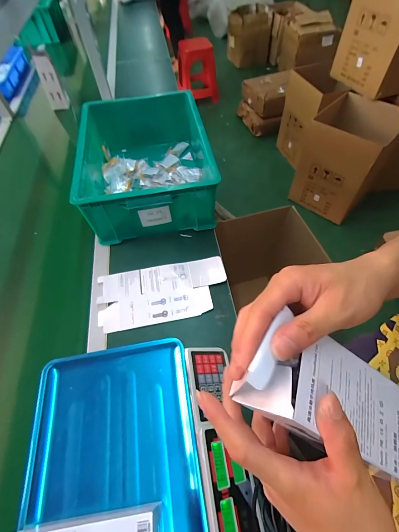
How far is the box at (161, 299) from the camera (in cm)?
64.1
